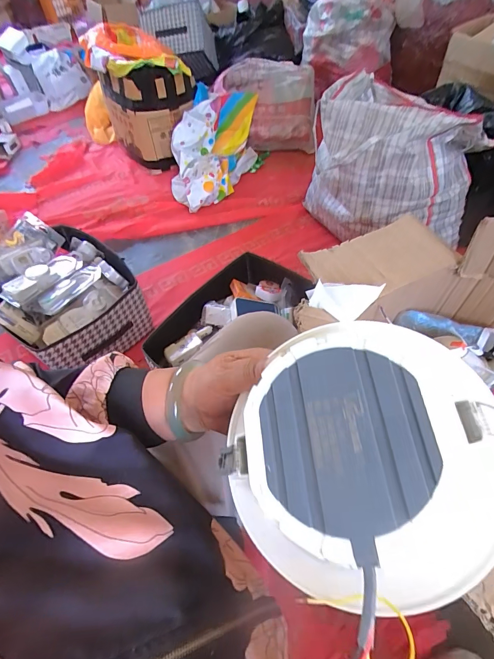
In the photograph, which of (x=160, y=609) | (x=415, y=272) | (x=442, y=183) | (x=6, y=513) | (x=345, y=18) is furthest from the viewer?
(x=345, y=18)

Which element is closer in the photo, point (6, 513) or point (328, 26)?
point (6, 513)

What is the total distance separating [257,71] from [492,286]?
1499mm

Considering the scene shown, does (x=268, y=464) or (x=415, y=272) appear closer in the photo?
(x=268, y=464)

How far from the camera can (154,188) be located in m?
1.60

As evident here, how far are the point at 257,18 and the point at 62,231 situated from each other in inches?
70.53

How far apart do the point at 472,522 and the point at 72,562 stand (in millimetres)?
216

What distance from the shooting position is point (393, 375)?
0.19 m

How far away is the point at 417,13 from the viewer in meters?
1.59

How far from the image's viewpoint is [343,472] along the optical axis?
17.7 centimetres

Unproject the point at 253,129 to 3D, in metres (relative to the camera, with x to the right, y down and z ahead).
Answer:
(0.031, -0.936, 1.667)

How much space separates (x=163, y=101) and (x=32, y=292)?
1055 millimetres

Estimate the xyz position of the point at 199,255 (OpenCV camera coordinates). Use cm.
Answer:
(-17.6, -27.1, 130.4)

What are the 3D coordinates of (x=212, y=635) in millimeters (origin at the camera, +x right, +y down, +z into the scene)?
(-22, 191, 222)

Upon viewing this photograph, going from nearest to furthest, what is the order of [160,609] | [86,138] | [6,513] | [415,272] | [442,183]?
[6,513]
[160,609]
[415,272]
[442,183]
[86,138]

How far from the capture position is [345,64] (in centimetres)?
169.6

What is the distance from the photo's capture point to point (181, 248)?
1.35m

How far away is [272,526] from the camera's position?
9.03 inches

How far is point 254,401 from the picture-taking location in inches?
8.21

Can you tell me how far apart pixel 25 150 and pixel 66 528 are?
2481 millimetres

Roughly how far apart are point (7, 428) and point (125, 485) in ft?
0.29

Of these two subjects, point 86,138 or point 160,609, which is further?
point 86,138

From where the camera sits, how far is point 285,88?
63.12 inches
